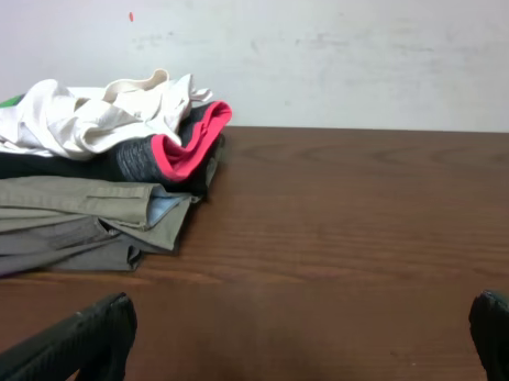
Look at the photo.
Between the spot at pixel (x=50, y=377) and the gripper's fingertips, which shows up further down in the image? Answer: the spot at pixel (x=50, y=377)
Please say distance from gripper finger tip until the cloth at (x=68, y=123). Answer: ~327 mm
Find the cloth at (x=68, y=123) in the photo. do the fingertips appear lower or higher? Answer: lower
